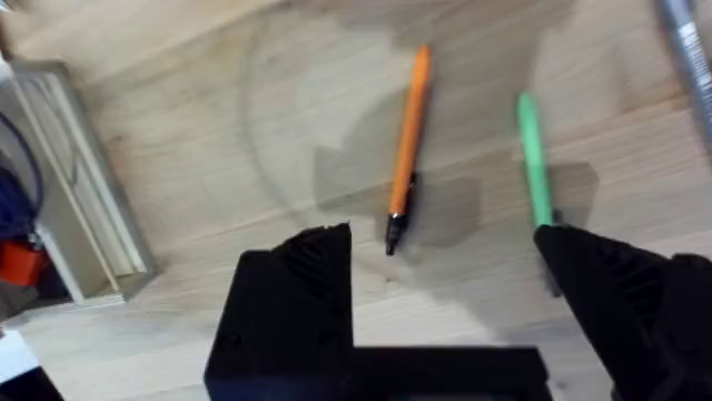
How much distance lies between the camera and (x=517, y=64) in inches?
9.79

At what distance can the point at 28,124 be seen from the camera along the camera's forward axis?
28.2 centimetres

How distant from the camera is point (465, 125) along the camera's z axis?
0.871ft

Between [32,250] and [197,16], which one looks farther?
[32,250]

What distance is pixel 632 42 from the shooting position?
0.771 feet

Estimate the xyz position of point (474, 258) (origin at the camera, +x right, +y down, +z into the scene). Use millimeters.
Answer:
(88, 40, 295)

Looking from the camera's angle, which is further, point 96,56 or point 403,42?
point 96,56

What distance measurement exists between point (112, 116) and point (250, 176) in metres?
0.114

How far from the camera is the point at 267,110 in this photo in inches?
11.19

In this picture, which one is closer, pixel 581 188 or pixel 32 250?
pixel 581 188

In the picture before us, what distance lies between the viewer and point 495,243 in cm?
28.8

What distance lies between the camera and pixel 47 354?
402 millimetres

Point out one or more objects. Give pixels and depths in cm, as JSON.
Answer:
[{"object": "green pen", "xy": [534, 167], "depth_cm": 25.9}, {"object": "orange pen", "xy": [406, 145], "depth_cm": 26.8}]

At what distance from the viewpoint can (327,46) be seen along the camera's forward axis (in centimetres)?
26.4

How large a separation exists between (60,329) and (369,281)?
0.308m

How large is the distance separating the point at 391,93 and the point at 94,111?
0.225 m

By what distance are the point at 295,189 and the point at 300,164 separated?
0.020m

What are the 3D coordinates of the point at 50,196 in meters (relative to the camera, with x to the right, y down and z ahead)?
(-0.222, -0.006, 0.297)
